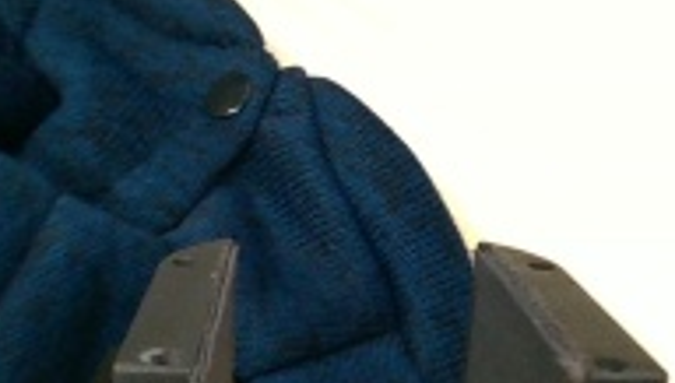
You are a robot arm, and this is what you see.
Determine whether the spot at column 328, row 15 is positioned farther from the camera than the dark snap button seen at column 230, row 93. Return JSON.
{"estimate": true}

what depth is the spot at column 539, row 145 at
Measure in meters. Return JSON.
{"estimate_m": 0.203}

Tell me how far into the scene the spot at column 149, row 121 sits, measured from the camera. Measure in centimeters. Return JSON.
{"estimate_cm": 18.7}

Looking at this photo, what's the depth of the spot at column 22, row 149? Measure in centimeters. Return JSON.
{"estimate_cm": 18.4}

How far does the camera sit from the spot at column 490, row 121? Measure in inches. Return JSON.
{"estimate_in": 8.1}

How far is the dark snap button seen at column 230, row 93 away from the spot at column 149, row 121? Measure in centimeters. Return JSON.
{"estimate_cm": 2.2}

